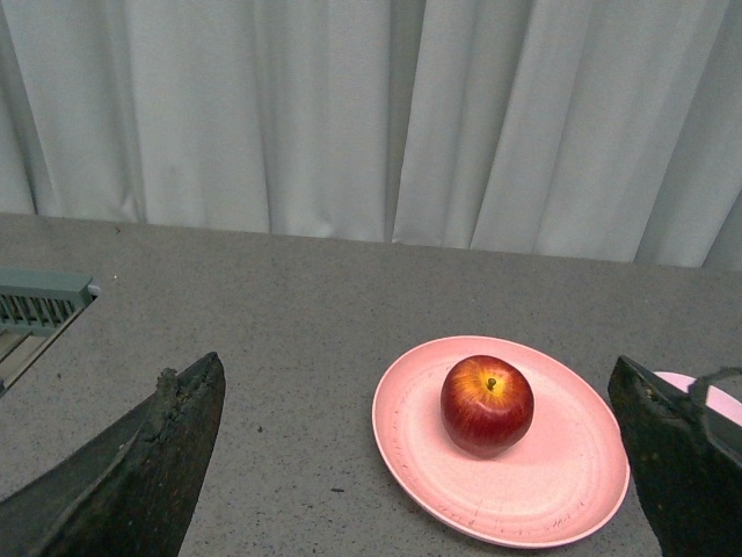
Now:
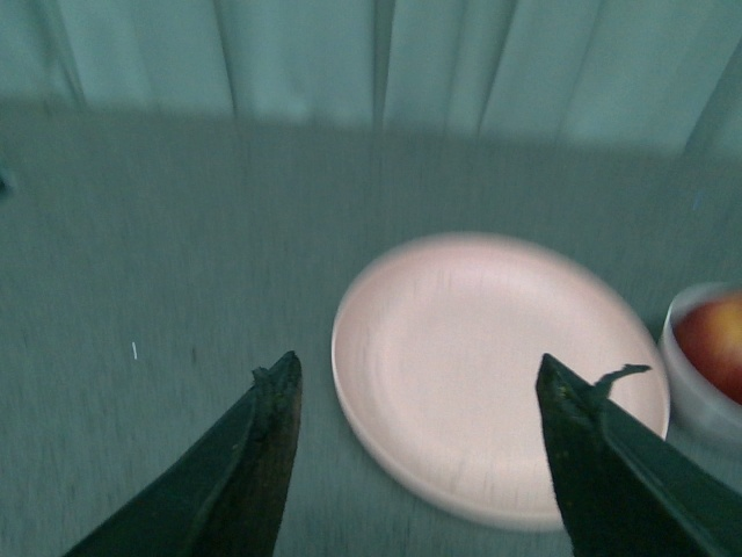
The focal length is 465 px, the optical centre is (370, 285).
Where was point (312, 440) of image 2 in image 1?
[361, 494]
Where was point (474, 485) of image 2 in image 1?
[488, 524]
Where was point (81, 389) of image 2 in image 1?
hidden
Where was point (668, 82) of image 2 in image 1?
[614, 211]
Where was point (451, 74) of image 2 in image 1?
[446, 206]
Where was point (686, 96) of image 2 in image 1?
[630, 221]
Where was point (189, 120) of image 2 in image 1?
[234, 241]
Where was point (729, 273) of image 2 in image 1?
[676, 359]
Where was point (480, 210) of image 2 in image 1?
[476, 313]
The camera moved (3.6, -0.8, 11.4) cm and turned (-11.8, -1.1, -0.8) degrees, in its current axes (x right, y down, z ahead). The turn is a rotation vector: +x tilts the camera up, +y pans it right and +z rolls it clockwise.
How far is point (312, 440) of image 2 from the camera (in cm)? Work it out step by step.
Same point in image 1: (361, 494)
Lens distortion: small
Without the rotation = (361, 494) rotated by (11.8, 1.1, 0.8) degrees = (368, 387)
Parallax in x = 368 - 312 = 56 px
Pixels from centre = 368 - 370 = -2 px
Depth = (focal length * move right - pixels from centre * move ahead) / parallax = (465 * 3.6 - (-2) * 11.4) / 56 = (1674 - (-22.8)) / 56 = 1696.8 / 56 = 30.3 cm
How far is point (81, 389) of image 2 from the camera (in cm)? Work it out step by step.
Same point in image 1: hidden, so can't triangulate
Depth by eye ~ 31.7 cm
